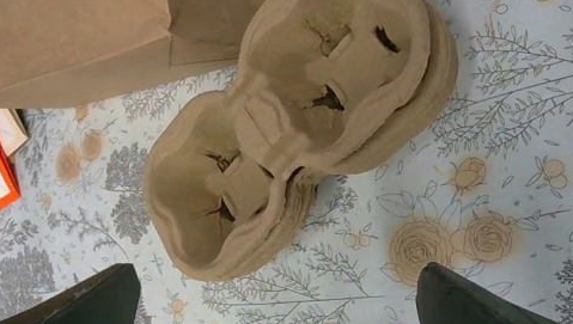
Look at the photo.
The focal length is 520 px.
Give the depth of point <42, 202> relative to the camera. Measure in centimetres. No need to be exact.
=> 54 centimetres
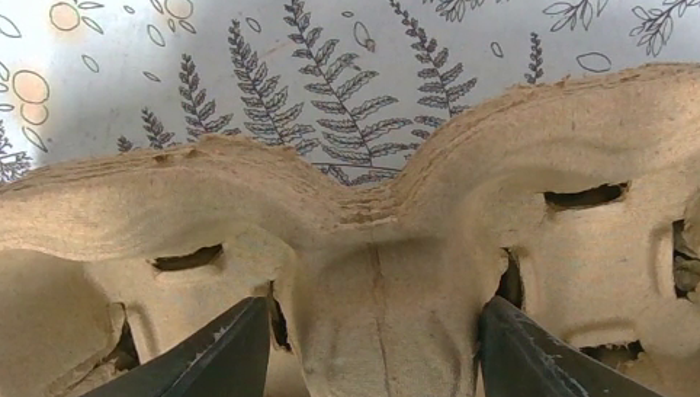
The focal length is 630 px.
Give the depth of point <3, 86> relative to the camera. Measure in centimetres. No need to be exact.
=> 20 centimetres
